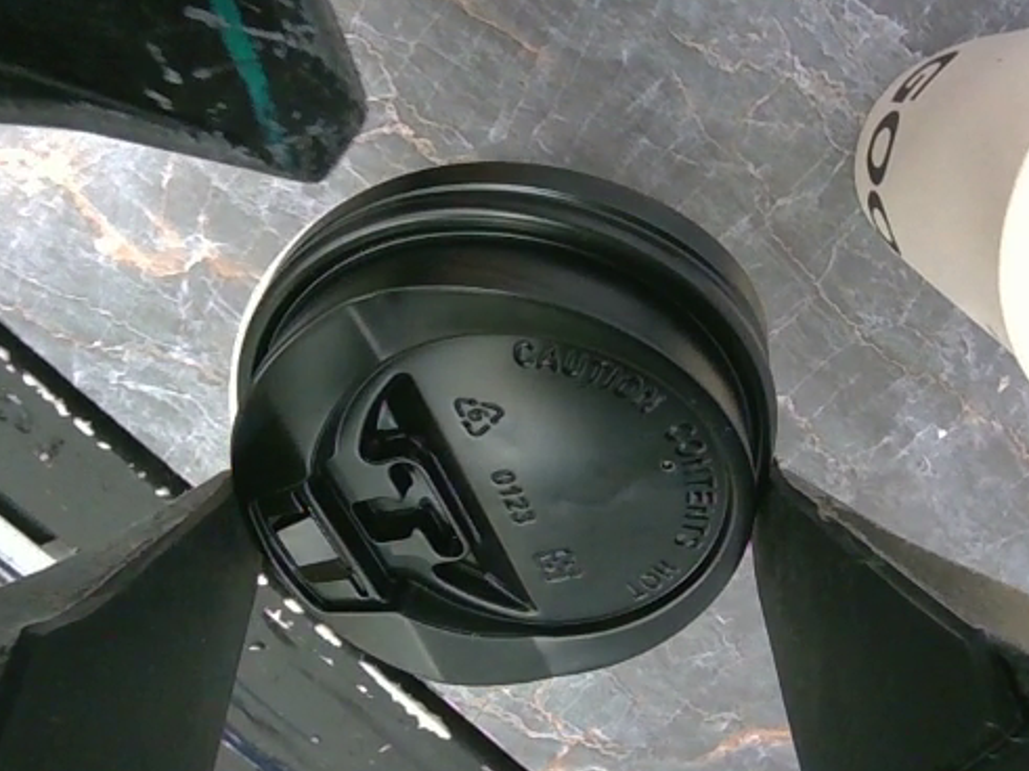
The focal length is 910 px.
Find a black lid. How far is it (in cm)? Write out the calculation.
Position in the image: (504, 445)
Edge pixels: (237, 423), (772, 423)
Size in pixels = 772 - 237 = 535 px
True size: about 8.0 cm
Depth = focal length * true size / size in pixels = 910 * 8.0 / 535 = 13.6 cm
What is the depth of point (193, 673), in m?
0.117
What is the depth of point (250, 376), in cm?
13.8
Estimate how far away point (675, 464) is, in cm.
13.0
